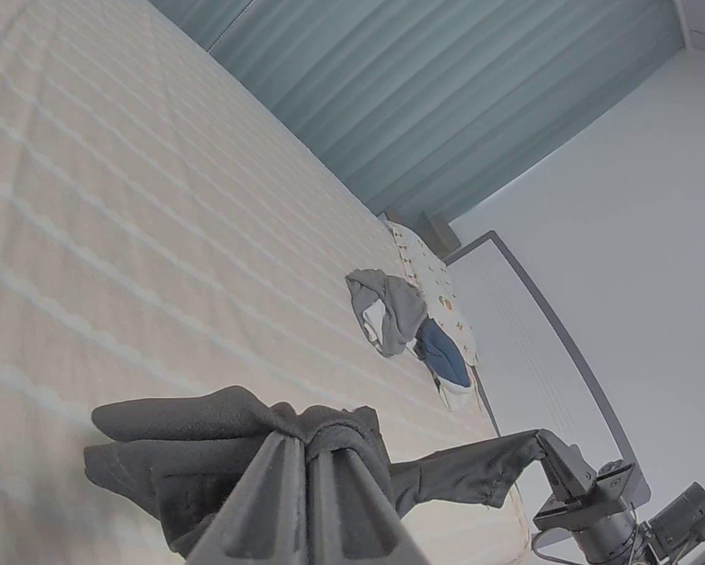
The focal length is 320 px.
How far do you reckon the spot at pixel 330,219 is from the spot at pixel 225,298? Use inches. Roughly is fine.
The distance is about 24 inches.

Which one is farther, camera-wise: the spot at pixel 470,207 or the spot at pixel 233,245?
The more distant is the spot at pixel 470,207.

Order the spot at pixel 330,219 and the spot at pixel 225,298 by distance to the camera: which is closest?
It's the spot at pixel 225,298.

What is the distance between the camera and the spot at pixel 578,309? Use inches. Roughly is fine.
50 inches.

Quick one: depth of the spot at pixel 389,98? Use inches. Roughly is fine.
I'd say 59 inches.

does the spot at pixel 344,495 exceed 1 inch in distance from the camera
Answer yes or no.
Yes

